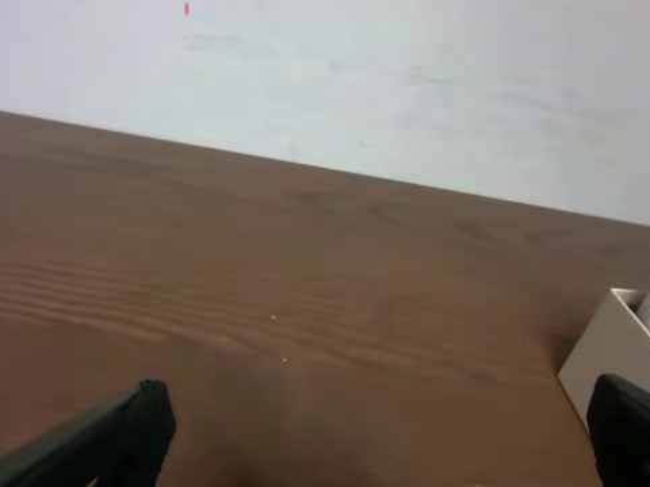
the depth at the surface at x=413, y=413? The surface at x=413, y=413 sits about 11 inches away.
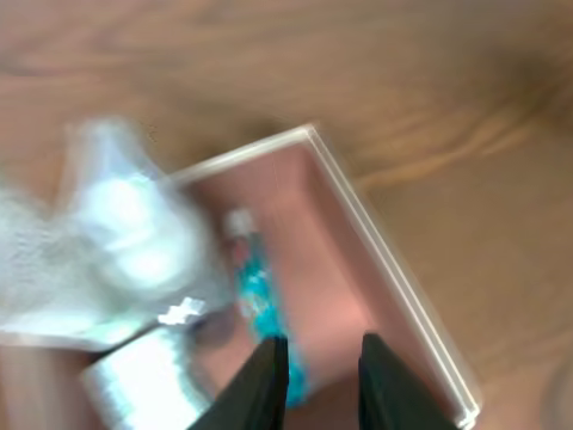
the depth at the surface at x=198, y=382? The surface at x=198, y=382 sits about 10 inches away.
